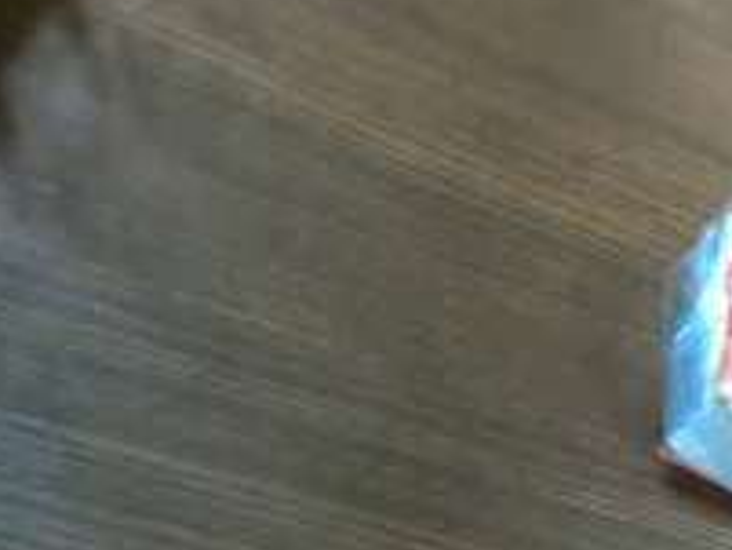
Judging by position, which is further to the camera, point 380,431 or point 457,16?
point 457,16

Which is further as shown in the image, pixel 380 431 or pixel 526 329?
pixel 526 329

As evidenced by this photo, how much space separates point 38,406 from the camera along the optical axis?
23.7 centimetres

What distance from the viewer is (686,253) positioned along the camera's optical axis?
295mm

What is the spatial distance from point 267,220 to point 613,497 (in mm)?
97

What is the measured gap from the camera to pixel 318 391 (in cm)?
25.0

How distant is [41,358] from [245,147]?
6.9cm

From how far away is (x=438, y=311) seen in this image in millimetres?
268

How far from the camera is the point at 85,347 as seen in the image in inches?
9.69

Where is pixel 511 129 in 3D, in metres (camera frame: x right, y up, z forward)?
(0.038, 0.038, 0.307)

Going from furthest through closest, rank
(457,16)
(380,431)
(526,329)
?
(457,16), (526,329), (380,431)

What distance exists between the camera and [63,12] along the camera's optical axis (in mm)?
296

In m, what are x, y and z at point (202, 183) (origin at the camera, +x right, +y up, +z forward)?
(-0.033, 0.020, 0.275)

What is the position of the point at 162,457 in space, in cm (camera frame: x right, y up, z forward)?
(-3.6, -3.4, 23.5)

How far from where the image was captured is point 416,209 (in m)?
0.284

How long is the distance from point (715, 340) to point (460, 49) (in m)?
0.118

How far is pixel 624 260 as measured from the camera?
289 millimetres

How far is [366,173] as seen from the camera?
288 mm

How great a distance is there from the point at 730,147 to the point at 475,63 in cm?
7.5

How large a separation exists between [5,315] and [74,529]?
0.152 ft

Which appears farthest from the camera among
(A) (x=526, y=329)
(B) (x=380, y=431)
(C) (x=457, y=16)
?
(C) (x=457, y=16)

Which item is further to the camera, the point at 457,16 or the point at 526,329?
the point at 457,16

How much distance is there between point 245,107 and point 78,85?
35 millimetres
